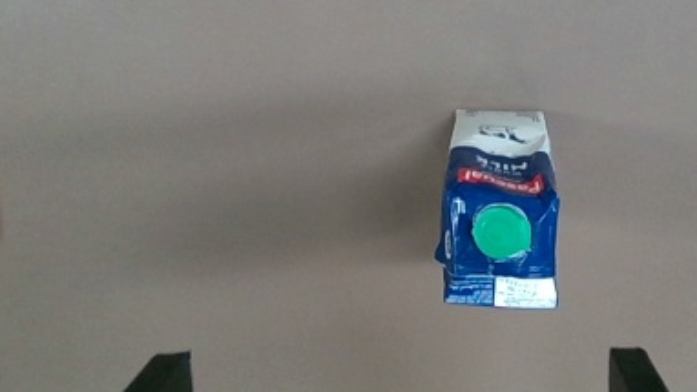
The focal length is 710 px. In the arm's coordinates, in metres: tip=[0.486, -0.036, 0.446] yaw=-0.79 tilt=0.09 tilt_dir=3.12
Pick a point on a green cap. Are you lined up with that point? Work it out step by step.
Green cap: pixel (502, 230)
Going straight down, the gripper lands at: (463, 83)
Error right in the picture ≈ 0.029 m
Error up in the picture ≈ -0.065 m
Picture right, in the arm's axes = (cos(yaw), sin(yaw)) = (cos(-0.79), sin(-0.79)) = (0.704, -0.710)
Picture up, in the arm's axes = (-sin(yaw), cos(yaw)) = (0.710, 0.704)
Move = error right × picture right + error up × picture up = 0.029 × (0.704, -0.710) + (-0.065) × (0.710, 0.704) = (-0.026, -0.066) m
Target = tip + move = (0.486, -0.036) + (-0.026, -0.066) = (0.460, -0.102) m
Length of the move = √((-0.026)² + (-0.066)²) = 0.071 m
Lined up (within 0.02 m)? 0.071 ≥ 0.02, so no
